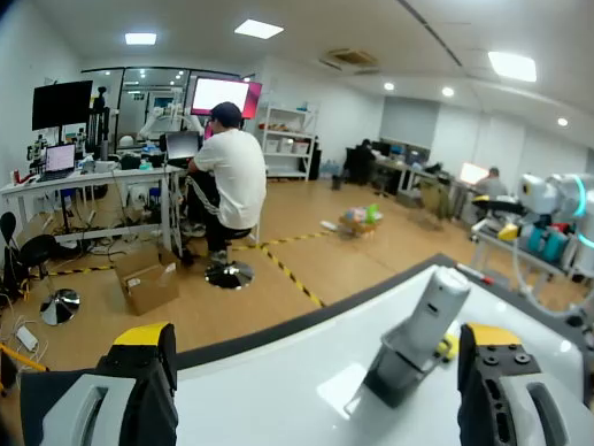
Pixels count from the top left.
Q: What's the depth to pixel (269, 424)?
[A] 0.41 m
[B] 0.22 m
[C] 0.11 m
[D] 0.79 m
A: [B]
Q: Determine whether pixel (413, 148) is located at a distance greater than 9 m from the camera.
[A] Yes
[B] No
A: [B]
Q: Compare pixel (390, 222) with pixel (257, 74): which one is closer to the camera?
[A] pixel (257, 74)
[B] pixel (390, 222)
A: [B]
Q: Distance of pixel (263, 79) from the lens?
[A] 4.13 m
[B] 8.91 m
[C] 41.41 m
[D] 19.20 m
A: [A]
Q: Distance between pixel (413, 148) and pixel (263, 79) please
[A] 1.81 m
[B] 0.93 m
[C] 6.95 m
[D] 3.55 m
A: [D]
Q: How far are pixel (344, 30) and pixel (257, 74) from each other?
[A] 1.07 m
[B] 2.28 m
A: [B]
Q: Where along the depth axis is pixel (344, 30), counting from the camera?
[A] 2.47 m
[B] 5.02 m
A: [A]
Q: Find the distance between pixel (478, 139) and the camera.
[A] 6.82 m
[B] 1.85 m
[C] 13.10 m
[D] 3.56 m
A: [D]
